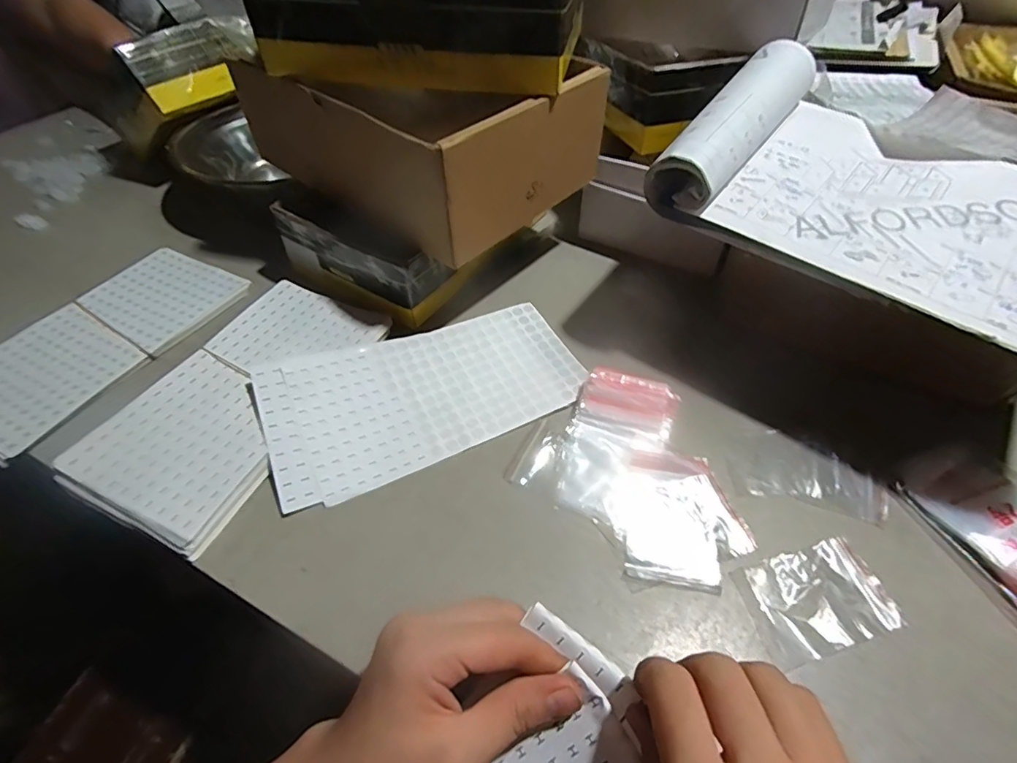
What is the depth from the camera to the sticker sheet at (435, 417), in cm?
41.2
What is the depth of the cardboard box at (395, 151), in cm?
47.4
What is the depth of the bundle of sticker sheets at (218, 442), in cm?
40.8
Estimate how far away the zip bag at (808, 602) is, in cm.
32.0
